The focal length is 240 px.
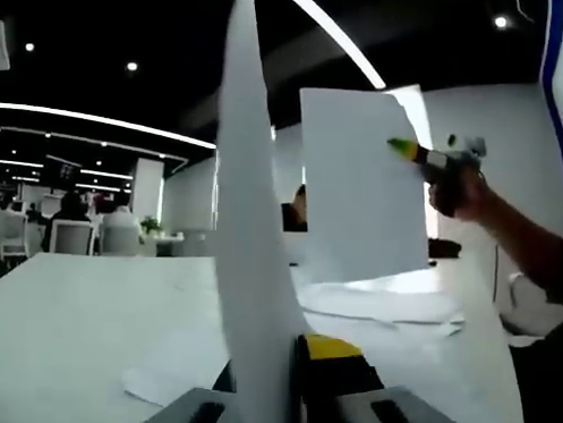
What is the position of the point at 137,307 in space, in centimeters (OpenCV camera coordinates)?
(-23.5, 15.2, 31.4)

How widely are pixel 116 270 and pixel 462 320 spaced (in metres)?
0.82

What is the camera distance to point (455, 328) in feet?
0.80

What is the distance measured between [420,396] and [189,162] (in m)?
6.66

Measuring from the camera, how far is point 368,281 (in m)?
0.64

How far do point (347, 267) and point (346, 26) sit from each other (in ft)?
8.28

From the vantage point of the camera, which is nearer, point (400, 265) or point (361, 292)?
point (400, 265)

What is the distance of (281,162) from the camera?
3.72 metres

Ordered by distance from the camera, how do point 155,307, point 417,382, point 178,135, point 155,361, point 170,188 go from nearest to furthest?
point 417,382 < point 155,361 < point 155,307 < point 178,135 < point 170,188

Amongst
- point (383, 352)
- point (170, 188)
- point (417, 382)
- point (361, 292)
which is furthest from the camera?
point (170, 188)

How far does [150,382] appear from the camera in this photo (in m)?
0.14

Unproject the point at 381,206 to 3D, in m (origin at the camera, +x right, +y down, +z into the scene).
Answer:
(0.154, -0.008, 0.349)

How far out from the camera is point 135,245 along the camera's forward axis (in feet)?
6.97

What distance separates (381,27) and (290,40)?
0.99 m

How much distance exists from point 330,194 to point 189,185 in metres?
6.12

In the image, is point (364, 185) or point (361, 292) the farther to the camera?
point (361, 292)

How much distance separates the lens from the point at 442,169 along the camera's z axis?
12.37 inches

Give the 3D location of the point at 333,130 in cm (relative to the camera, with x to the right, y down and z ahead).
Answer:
(7.8, -12.2, 34.2)

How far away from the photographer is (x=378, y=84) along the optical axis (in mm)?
2251

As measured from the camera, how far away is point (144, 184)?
5191 mm

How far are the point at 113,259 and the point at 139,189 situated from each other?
521.8 cm

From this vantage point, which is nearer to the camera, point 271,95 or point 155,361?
point 155,361

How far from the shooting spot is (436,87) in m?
2.09
